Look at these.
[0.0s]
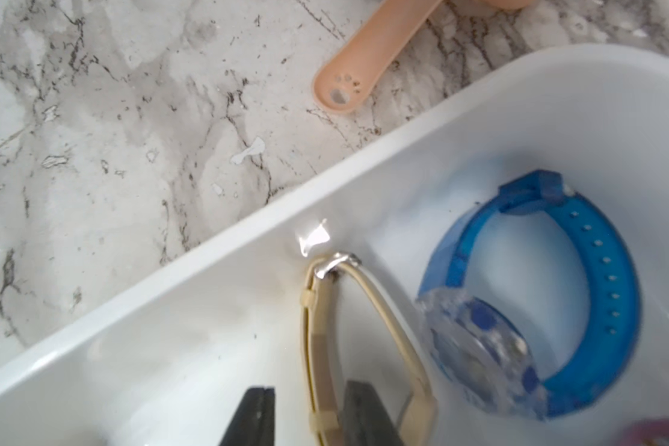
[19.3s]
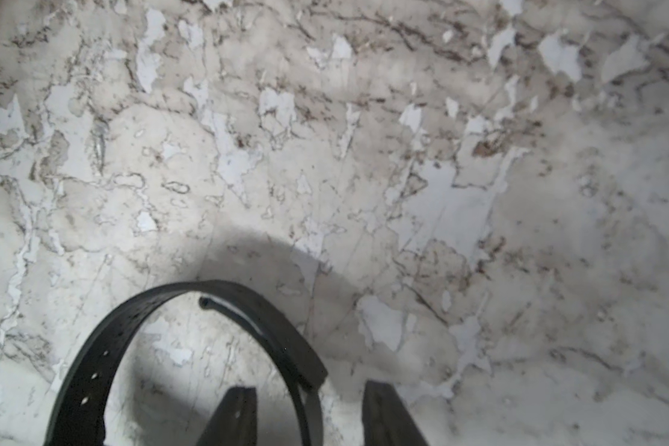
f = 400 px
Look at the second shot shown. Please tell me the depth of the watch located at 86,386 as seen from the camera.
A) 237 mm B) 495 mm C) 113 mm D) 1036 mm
C)
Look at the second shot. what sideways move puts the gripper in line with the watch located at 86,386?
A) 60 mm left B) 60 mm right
A)
